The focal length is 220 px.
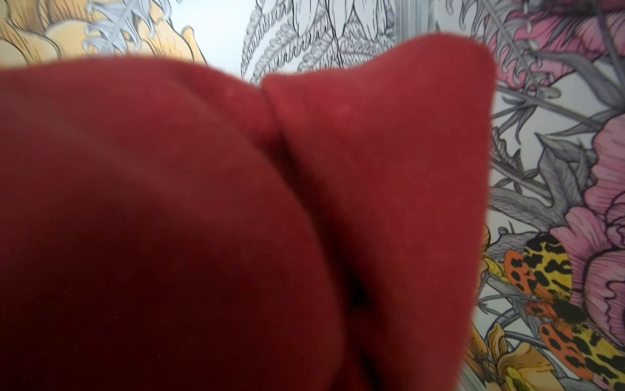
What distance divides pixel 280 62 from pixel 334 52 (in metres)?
0.083

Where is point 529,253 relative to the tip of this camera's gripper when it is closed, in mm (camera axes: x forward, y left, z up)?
(168, -269, -2)

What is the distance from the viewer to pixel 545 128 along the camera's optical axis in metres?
0.215

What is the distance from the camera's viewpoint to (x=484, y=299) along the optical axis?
0.349 metres

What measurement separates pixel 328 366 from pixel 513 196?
319 mm

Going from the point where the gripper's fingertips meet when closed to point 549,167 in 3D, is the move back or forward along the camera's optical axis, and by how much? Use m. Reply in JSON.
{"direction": "forward", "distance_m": 0.126}

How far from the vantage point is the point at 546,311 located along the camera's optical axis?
26.0cm

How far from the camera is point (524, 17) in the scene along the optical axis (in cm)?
20.9

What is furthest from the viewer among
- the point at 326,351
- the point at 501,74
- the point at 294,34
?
the point at 294,34

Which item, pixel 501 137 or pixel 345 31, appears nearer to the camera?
pixel 501 137

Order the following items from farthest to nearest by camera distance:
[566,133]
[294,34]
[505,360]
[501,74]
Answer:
[505,360] → [294,34] → [501,74] → [566,133]

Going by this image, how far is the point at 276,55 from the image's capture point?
1.027 feet

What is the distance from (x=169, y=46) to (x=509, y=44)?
394mm

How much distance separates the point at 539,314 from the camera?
0.269 meters

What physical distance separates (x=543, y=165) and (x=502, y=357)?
297 millimetres

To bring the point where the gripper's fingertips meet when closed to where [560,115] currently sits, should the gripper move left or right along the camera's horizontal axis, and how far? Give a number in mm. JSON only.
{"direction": "right", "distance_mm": 235}

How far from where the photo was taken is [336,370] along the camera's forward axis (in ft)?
0.212

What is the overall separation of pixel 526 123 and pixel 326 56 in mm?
257

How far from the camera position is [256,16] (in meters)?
0.291

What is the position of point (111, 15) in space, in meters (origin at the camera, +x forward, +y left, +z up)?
(0.263, 0.234, 0.215)

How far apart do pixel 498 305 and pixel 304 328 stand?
408 mm

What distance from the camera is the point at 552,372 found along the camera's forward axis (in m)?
0.272

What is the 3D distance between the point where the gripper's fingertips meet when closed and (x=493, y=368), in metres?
0.467

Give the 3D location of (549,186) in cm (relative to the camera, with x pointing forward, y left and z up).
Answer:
(22.4, -25.0, 1.9)

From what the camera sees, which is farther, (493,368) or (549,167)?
(493,368)

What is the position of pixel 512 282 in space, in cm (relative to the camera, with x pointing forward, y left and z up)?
(29.4, -27.7, -9.6)
